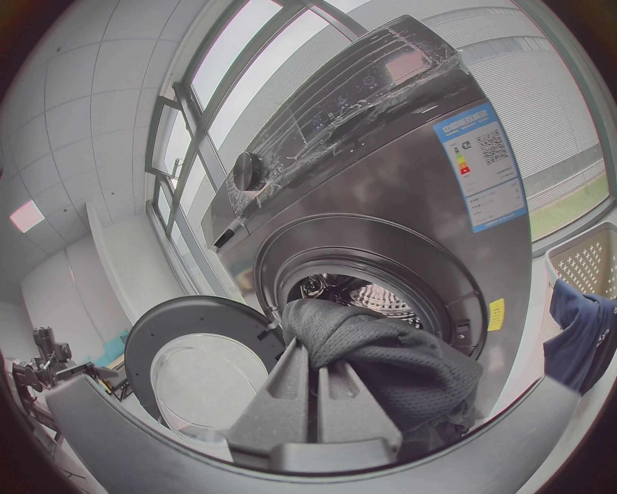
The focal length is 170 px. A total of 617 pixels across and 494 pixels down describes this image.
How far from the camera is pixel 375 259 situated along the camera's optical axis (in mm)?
206

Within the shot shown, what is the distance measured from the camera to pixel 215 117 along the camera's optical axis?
1.223 metres

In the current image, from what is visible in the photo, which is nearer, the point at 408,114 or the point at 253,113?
the point at 408,114

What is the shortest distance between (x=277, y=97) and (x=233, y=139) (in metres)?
0.563

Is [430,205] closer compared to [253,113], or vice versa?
[430,205]

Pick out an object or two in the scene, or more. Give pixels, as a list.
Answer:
- dark blue garment (579,327)

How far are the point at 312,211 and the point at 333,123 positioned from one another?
108mm

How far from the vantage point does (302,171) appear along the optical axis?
0.192 meters

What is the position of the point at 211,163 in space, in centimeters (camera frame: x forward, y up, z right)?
(132.0, 77.6, -90.7)

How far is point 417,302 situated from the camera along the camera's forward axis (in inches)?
7.57

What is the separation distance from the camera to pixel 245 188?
23.5 cm

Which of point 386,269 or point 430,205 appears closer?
point 430,205

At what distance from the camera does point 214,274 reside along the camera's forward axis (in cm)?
239.7

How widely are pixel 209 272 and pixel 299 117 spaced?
9.264 ft

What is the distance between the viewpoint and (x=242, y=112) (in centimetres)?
105.8

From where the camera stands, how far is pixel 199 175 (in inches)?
64.91

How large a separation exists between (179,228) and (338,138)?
3142 millimetres

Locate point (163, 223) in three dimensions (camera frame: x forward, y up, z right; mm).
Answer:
(3012, 531, -3285)
